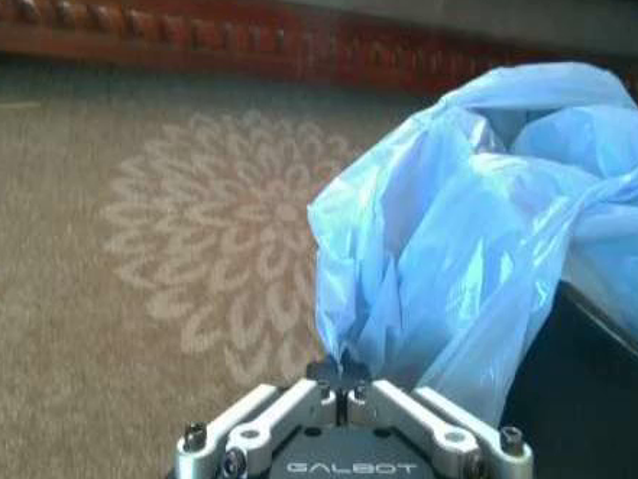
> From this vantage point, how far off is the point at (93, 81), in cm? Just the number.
73.2
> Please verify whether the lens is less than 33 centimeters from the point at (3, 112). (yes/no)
No.
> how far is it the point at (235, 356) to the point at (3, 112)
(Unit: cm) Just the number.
44.3
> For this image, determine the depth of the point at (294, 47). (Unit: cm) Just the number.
68.2
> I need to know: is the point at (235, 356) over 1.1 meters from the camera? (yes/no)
No.
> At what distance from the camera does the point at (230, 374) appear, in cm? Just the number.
44.1
